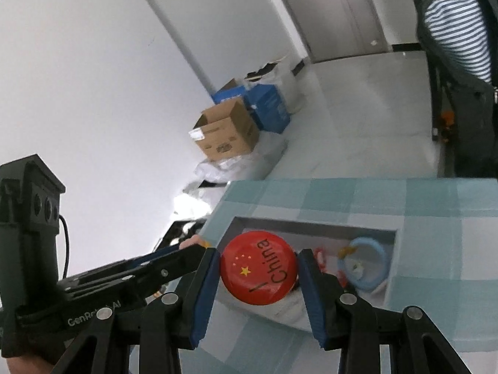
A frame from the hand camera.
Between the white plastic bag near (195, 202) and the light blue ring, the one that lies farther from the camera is the white plastic bag.
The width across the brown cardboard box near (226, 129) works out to 0.298 m.
